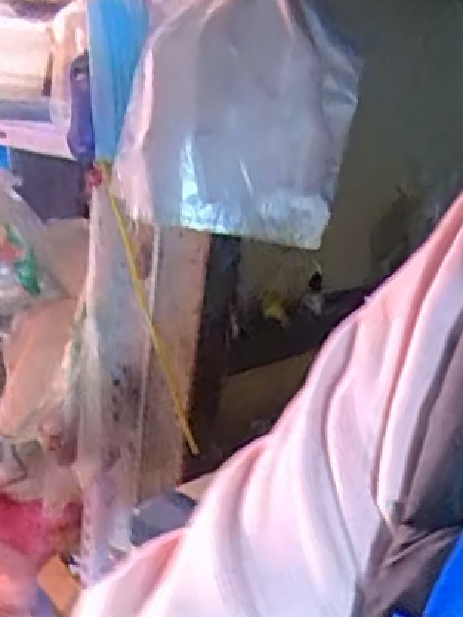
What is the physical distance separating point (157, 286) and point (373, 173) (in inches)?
17.27

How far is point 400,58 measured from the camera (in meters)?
1.22

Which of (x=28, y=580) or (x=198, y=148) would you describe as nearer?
(x=198, y=148)

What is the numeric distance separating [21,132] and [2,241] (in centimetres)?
14.5

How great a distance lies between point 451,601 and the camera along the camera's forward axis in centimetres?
20.0

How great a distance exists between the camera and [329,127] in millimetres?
938

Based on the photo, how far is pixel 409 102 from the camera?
129.8 cm

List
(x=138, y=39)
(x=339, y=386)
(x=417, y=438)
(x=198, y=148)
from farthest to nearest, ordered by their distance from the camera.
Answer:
(x=138, y=39) → (x=198, y=148) → (x=339, y=386) → (x=417, y=438)

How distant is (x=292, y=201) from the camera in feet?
3.13

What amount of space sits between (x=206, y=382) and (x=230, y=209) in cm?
23.2

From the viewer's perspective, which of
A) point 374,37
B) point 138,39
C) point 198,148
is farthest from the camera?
point 374,37

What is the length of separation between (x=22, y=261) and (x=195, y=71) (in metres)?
0.39

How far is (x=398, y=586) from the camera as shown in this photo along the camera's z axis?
0.21 metres

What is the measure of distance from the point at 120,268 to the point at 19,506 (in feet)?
1.39

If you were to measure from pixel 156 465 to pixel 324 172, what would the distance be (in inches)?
16.90

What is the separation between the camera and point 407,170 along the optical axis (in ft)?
4.47

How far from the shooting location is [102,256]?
1028 mm

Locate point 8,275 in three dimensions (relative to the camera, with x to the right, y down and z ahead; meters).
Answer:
(-0.293, -0.042, 1.140)

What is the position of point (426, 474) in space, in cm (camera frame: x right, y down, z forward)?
(4.9, 4.2, 21.7)

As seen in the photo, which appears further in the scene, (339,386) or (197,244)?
(197,244)

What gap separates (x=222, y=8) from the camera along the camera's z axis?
0.88 metres

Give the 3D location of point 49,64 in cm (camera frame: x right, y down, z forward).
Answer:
(-28.8, -38.3, 141.0)

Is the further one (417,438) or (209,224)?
(209,224)
